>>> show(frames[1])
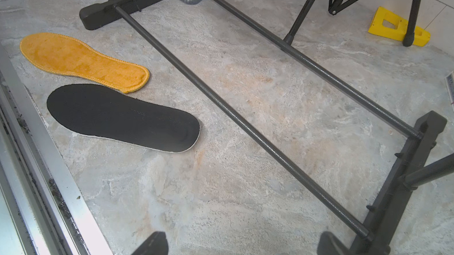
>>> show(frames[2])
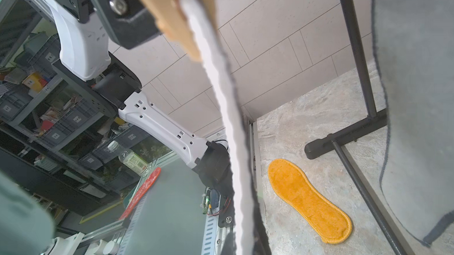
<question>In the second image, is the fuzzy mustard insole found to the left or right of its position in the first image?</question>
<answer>right</answer>
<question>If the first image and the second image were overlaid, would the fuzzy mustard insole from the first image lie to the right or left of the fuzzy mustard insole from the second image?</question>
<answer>left</answer>
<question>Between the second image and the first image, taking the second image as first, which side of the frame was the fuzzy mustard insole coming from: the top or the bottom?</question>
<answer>the bottom</answer>
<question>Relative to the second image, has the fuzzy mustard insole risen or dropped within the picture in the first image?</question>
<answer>risen</answer>
